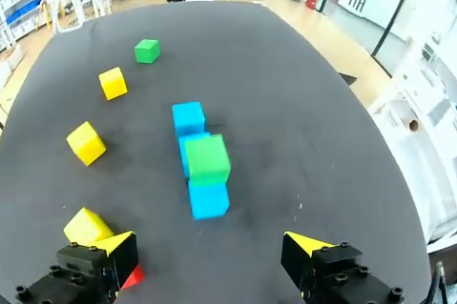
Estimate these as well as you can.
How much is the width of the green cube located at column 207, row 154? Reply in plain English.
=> For the green cube located at column 207, row 154, the width is 1.1 inches.
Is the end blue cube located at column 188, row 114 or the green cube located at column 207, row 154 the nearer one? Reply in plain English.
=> Weighing the end blue cube located at column 188, row 114 against the green cube located at column 207, row 154 for camera distance, the nearer is the green cube.
